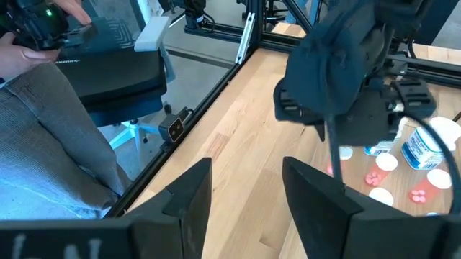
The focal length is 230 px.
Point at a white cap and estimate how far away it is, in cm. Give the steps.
Position in the image: (439, 179)
Endpoints: (439, 169), (439, 188)
Apparent size = 188 - 169 = 19 px
Real size: about 2.6 cm
Distance from the camera = focal length * real size / apparent size = 230 * 2.6 / 19 = 31.5 cm
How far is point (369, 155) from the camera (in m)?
0.41
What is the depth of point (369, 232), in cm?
5.3
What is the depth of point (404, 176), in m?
0.38
